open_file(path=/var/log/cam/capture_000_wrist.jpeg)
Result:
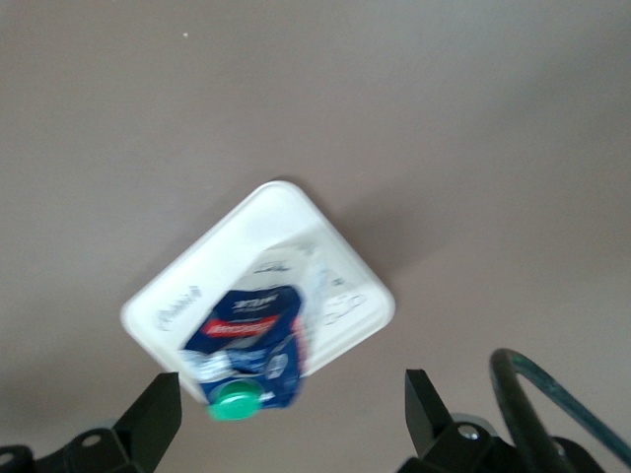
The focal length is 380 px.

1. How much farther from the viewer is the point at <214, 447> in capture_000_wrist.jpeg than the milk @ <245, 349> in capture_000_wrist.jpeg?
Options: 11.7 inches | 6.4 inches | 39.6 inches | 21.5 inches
11.7 inches
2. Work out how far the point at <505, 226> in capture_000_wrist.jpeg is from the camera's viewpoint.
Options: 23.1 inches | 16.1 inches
16.1 inches
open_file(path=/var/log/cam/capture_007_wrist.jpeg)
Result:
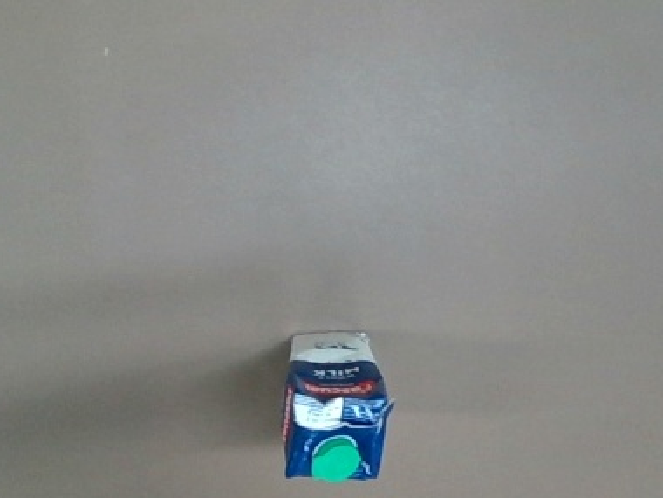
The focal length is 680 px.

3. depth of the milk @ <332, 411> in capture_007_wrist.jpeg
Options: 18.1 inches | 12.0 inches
18.1 inches
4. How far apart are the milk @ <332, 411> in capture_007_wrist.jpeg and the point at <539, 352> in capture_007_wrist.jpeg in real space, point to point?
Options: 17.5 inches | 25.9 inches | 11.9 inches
11.9 inches
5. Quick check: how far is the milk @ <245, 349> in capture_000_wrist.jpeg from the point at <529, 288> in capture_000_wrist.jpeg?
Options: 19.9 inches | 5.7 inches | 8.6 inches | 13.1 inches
13.1 inches
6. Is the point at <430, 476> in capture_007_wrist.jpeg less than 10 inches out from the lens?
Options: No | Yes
No
